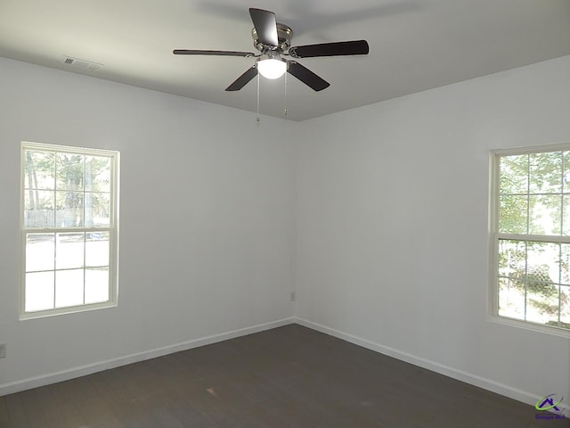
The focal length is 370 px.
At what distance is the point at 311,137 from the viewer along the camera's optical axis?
16.6 feet

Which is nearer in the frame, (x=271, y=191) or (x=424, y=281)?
(x=424, y=281)

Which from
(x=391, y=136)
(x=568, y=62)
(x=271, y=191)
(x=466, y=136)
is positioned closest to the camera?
(x=568, y=62)

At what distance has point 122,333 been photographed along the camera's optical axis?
3.76 m

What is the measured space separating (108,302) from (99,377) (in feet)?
2.26

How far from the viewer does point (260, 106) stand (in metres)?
4.49

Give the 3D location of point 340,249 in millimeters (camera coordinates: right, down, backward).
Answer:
(702, 444, -4695)

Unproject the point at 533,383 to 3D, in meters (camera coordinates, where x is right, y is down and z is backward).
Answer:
(2.05, 1.40, -3.07)

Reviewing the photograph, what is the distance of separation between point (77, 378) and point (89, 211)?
5.10 feet

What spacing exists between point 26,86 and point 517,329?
4702 mm

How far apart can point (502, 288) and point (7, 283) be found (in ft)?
14.2

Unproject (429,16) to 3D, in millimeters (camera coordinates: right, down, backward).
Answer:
(913, -1245, -2350)

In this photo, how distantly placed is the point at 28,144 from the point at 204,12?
2101 mm

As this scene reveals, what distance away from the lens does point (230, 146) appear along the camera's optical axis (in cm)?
457

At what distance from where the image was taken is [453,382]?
3471mm

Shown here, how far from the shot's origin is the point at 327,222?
16.0 ft

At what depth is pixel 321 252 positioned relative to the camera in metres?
4.96

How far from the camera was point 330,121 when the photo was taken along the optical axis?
15.7 feet

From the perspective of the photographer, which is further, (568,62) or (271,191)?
(271,191)

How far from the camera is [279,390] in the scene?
3299mm

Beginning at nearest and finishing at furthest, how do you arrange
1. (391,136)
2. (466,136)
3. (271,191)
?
(466,136)
(391,136)
(271,191)

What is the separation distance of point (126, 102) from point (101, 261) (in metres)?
1.62

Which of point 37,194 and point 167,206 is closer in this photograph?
point 37,194
